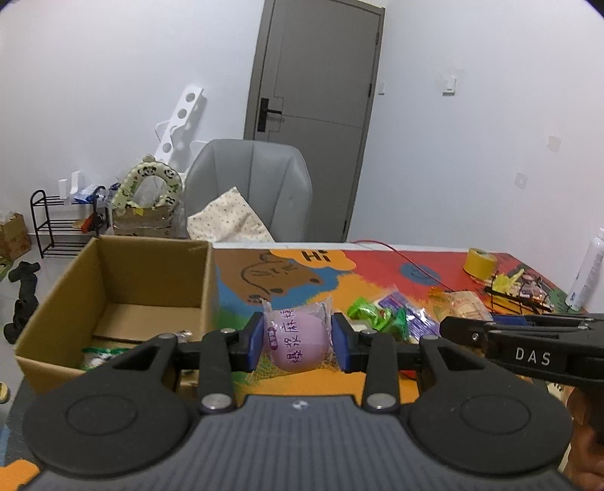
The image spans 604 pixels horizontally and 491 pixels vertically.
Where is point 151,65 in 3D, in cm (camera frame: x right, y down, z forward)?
(-98.0, -122.8, 135.9)

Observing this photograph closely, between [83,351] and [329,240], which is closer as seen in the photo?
[83,351]

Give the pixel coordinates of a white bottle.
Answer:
(587,276)

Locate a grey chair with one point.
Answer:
[249,189]

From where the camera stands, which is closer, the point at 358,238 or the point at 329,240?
the point at 358,238

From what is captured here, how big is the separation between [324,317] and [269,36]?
6.527ft

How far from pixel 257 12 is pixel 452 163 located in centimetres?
157.7

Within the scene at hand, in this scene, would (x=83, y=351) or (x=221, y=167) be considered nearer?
(x=83, y=351)

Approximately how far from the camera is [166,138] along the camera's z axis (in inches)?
59.65

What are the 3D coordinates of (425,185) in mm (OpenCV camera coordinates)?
(656, -352, 1344)

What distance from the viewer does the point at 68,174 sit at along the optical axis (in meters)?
1.485

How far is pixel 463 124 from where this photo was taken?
3.370 ft

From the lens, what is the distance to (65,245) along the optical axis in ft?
5.347

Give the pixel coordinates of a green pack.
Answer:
(374, 312)

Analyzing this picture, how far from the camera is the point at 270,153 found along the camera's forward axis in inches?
41.25

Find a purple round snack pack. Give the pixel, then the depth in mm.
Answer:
(298,340), 134 mm

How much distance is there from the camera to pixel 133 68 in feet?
4.351

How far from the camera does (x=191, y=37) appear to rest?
1.346 metres

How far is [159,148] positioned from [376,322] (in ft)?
5.623

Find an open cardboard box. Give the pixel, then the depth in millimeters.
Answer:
(151, 272), 317 millimeters

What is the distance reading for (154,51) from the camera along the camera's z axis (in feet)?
4.315

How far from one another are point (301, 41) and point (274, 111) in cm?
55.8
